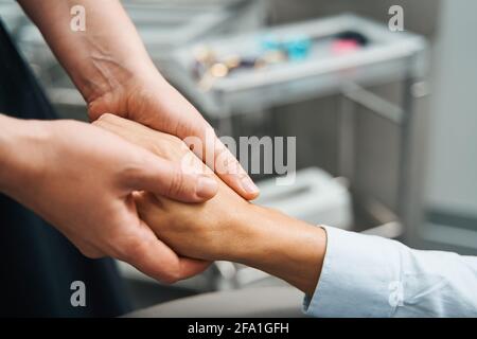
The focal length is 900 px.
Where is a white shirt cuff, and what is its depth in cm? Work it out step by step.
Location: (357, 277)
Endpoints: (313, 316), (396, 242)
Size in the image = sqrt((396 - 313)^2 + (316 - 242)^2) = 111 px
Real size: about 10.5 cm
Distance from the camera = focal length * real size / size in the image = 900 * 10.5 / 111 = 85.1 cm
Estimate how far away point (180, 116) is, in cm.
92.9
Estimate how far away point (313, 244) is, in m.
0.859
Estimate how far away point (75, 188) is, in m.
0.769
